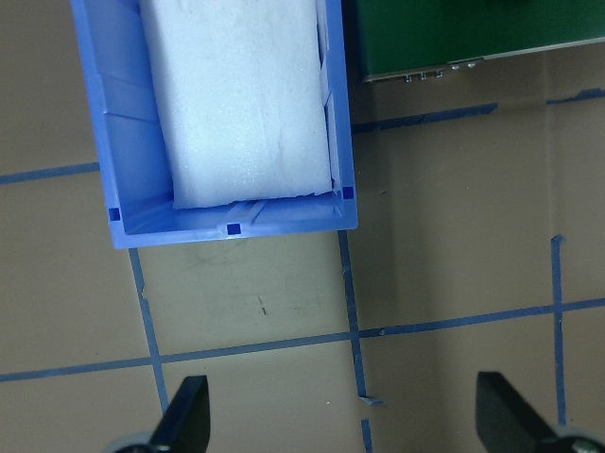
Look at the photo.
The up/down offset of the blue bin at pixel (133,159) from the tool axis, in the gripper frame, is 9.2 cm up.
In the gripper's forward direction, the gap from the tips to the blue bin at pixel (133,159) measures 23.8 cm.
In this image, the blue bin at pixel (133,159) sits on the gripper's left.
